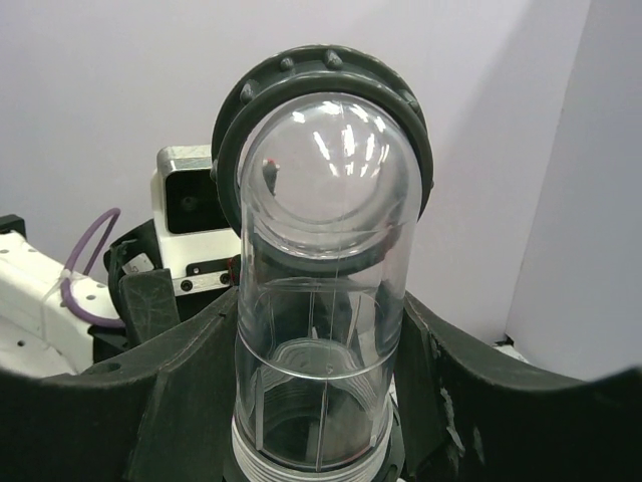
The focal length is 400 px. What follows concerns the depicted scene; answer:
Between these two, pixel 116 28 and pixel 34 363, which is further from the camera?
pixel 116 28

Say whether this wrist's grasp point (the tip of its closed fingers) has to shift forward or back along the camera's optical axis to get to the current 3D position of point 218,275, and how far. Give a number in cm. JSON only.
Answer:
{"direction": "forward", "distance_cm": 5.9}

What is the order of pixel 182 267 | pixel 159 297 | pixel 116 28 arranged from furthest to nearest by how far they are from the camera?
pixel 116 28, pixel 182 267, pixel 159 297

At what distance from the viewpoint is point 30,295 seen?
1.071ft

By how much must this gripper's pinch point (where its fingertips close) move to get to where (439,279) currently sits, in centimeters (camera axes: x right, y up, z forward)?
(25.6, -5.4, 69.7)

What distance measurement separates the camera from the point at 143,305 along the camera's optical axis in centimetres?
16.9

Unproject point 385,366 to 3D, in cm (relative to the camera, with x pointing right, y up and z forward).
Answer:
(1.8, -3.4, 11.1)

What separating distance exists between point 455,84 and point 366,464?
705mm

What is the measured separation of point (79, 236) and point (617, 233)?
90.3 cm

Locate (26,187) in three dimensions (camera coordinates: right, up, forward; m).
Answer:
(-0.443, 0.087, 0.586)

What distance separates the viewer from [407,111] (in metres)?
0.102

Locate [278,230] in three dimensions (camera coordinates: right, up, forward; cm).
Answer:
(-1.0, 0.4, 9.5)

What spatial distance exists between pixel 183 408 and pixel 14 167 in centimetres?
66.5

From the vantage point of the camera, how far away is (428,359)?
9.1 cm

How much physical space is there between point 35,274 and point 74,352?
0.081m

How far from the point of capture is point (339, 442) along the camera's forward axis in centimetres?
11.0

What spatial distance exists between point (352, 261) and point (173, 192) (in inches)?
4.98

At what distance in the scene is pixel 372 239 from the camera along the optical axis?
0.312 feet

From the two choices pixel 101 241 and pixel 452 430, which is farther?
pixel 101 241

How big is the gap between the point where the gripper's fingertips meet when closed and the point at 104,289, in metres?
0.268

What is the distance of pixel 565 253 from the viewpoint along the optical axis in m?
0.774

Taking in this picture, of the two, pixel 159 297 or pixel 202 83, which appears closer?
pixel 159 297

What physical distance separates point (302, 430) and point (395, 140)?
81 millimetres

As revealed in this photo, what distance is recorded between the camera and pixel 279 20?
0.587m

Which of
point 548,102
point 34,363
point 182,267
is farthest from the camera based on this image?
point 548,102

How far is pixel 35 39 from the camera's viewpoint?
0.521m

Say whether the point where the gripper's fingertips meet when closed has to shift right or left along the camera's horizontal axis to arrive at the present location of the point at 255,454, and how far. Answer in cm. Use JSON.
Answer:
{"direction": "left", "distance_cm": 1.8}
